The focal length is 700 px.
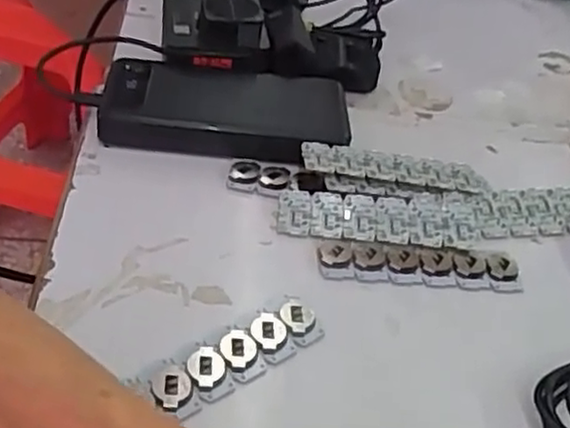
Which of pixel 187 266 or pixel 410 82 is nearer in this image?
pixel 187 266

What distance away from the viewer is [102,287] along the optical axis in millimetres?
341

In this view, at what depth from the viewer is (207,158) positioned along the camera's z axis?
42.8 centimetres

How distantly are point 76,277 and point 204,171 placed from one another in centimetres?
11.2

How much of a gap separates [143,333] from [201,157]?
0.463 ft

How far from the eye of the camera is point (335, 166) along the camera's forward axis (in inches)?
16.06

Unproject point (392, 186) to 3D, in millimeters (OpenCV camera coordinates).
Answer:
(61, -16, 410)

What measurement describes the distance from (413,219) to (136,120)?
0.564 ft

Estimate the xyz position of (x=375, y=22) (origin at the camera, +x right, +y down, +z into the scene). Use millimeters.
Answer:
(72, -155, 570)

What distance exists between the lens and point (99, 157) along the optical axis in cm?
41.5

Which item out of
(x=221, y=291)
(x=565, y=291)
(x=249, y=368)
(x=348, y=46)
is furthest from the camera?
(x=348, y=46)

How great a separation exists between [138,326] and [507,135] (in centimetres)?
30.4

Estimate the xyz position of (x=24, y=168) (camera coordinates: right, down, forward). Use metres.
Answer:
(-0.508, -0.088, 1.316)

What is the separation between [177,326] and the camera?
0.329 metres

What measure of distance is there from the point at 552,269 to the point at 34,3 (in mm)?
946

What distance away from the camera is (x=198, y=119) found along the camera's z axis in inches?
16.45

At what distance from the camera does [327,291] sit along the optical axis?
0.362 metres

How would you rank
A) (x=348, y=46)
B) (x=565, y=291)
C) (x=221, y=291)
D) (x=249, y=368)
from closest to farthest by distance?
(x=249, y=368), (x=221, y=291), (x=565, y=291), (x=348, y=46)

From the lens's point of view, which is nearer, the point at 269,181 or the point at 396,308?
the point at 396,308

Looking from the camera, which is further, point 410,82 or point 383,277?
point 410,82

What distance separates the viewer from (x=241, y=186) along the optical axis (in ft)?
1.351

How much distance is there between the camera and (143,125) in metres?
0.416

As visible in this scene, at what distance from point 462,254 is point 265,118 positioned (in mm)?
139
